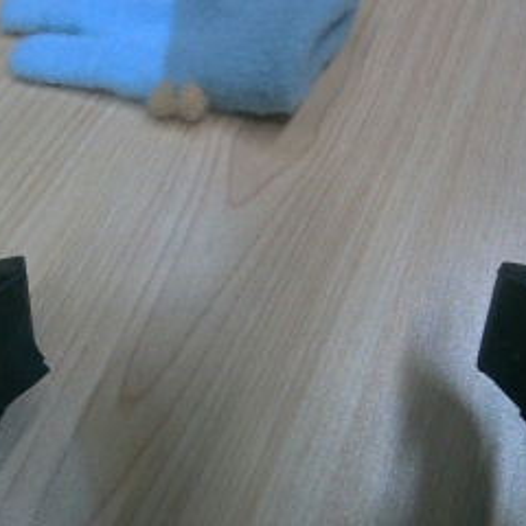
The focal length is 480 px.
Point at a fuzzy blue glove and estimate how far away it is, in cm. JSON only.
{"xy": [233, 55], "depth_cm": 13.8}
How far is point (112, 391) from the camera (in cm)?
11.0
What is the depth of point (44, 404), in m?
0.110
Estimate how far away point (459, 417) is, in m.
0.100
